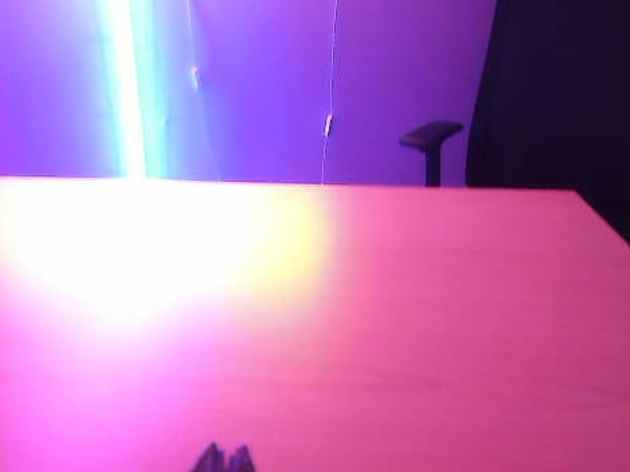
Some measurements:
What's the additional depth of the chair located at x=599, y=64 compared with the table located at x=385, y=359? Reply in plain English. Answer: The depth of the chair located at x=599, y=64 exceeds that of the table located at x=385, y=359 by 99.1 centimetres.
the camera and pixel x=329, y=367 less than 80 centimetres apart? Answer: yes
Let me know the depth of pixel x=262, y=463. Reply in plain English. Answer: Measured from the camera, pixel x=262, y=463 is 32.4 centimetres away.
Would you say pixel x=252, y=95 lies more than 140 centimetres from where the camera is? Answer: yes
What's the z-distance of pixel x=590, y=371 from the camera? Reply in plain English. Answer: Pixel x=590, y=371 appears at a camera distance of 40.6 centimetres.
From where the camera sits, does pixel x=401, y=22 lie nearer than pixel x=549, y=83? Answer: no
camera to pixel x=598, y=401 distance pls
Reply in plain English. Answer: The camera is separated from pixel x=598, y=401 by 37.7 centimetres.
